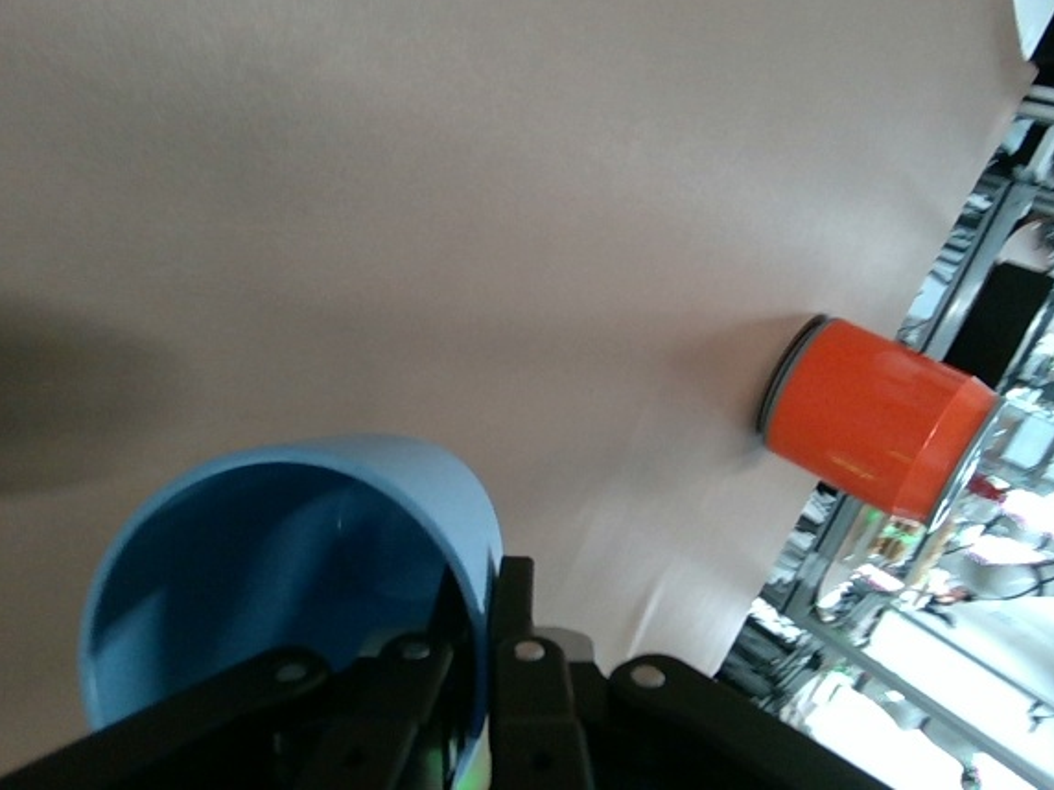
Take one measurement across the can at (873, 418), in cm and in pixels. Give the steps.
Physical span ≈ 17.7 cm
Opposite edges: (840, 491), (907, 347)
Span in pixels = √((907 − 840)² + (491 − 347)²) = 159 px
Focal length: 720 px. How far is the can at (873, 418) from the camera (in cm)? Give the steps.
Depth = focal length × physical span / span in pixels = 720 × 17.7 / 159 = 80.2 cm
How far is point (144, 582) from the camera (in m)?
0.149
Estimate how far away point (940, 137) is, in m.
0.907
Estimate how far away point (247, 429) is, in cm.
31.4
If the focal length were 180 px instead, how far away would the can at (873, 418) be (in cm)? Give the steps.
Depth = focal length × physical span / span in pixels = 180 × 17.7 / 159 = 20.0 cm
